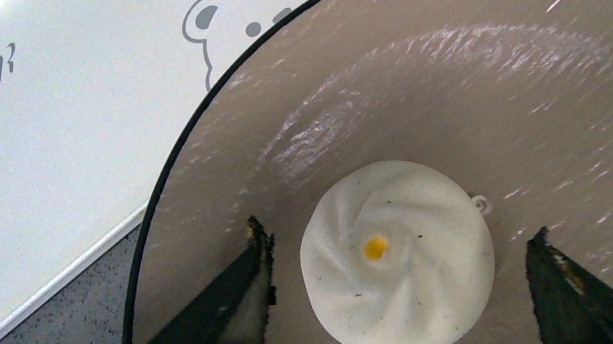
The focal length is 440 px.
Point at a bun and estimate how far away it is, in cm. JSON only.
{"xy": [398, 261], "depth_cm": 11.9}
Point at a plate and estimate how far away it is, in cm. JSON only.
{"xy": [555, 88], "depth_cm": 14.6}
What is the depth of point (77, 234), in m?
0.236
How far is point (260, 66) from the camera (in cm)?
16.9
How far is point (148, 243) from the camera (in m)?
0.155
